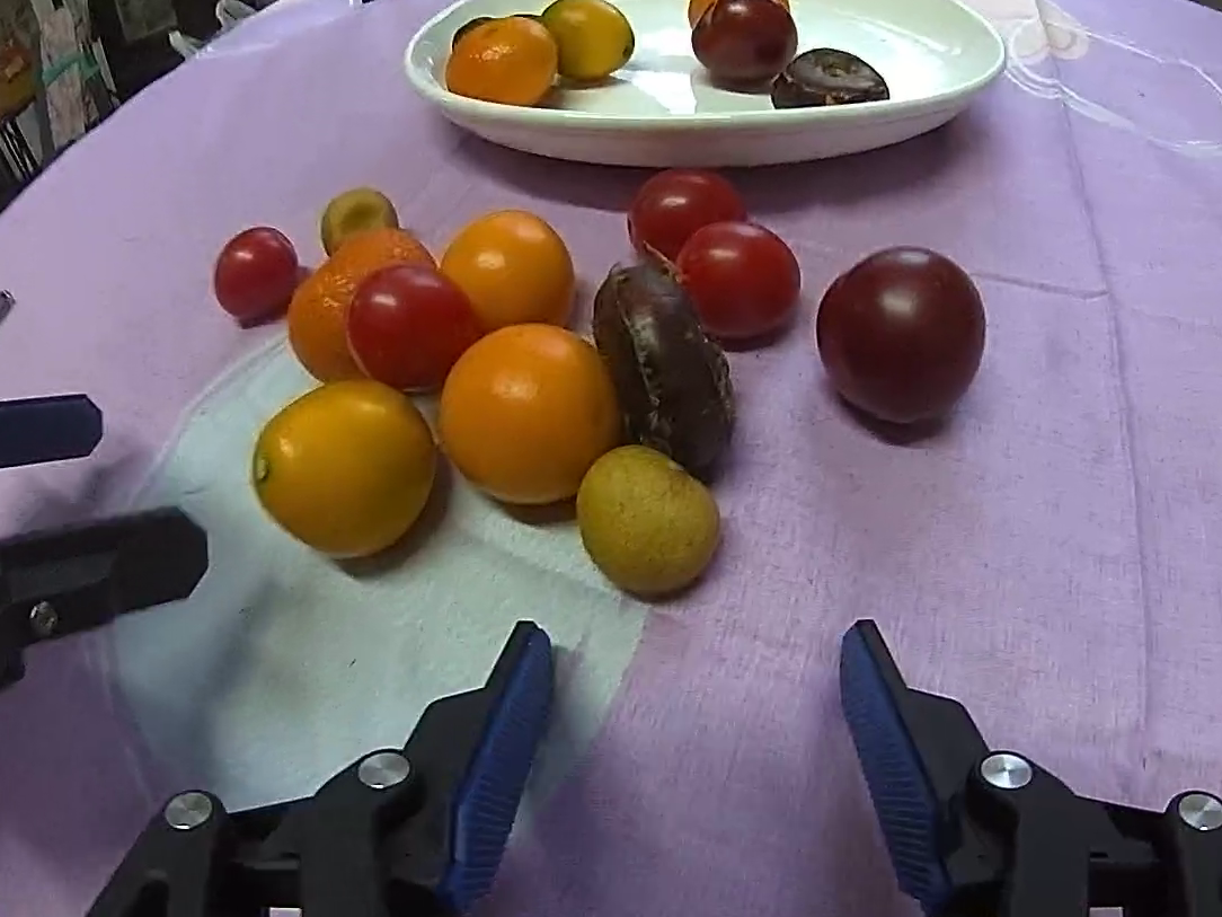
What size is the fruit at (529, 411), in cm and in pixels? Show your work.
Real size ≈ 3.6 cm
Edges: (469, 481), (588, 343)
Size in the image = √((588 - 469)² + (481 - 343)²) = 182 px
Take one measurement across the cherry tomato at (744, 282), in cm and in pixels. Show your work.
Real size ≈ 3.0 cm
Edges: (716, 223), (769, 333)
Size in the image = √((769 - 716)² + (333 - 223)²) = 122 px
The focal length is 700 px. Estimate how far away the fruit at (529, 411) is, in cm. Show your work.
Distance = focal length · real size / size in the image = 700 · 3.6 / 182 = 13.8 cm
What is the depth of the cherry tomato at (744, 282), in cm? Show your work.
Distance = focal length · real size / size in the image = 700 · 3.0 / 122 = 17.2 cm
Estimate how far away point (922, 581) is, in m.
0.135
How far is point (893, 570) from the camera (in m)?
0.137
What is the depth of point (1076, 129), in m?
0.242
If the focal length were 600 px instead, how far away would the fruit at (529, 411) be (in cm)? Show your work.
Distance = focal length · real size / size in the image = 600 · 3.6 / 182 = 11.9 cm
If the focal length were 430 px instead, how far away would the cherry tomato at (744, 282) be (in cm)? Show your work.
Distance = focal length · real size / size in the image = 430 · 3.0 / 122 = 10.6 cm
